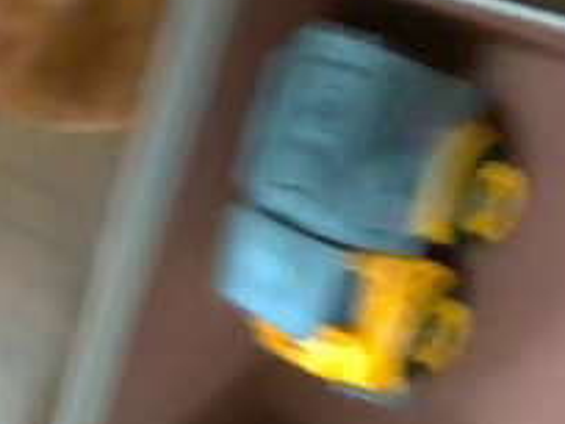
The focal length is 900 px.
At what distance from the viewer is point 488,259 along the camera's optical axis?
0.28 m

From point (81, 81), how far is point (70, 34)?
0.068 ft

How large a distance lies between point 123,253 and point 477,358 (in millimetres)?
116

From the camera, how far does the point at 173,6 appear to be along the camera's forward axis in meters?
0.33

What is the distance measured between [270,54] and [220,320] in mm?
87

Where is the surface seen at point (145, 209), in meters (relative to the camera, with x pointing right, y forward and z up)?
(-0.038, 0.256, 0.000)

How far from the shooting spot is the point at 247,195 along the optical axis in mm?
275

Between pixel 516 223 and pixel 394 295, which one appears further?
pixel 516 223

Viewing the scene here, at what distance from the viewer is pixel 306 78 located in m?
0.24

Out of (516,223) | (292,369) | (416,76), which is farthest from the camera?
(292,369)

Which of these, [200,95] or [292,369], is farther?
[292,369]

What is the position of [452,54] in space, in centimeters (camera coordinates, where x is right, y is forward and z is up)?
(5.5, 29.4, 5.0)

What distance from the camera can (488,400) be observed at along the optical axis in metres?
0.28

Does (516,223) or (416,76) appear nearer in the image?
(416,76)

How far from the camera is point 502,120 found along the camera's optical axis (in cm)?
28.3

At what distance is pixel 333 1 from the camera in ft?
0.88

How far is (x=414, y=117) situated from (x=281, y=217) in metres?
0.05

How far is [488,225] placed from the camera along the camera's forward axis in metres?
0.26

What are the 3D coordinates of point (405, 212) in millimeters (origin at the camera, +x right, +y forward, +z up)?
(33, 239, 0)

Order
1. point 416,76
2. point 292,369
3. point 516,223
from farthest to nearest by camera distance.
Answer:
point 292,369
point 516,223
point 416,76

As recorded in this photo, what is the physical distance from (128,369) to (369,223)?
88 mm

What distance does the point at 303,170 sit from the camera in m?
0.24
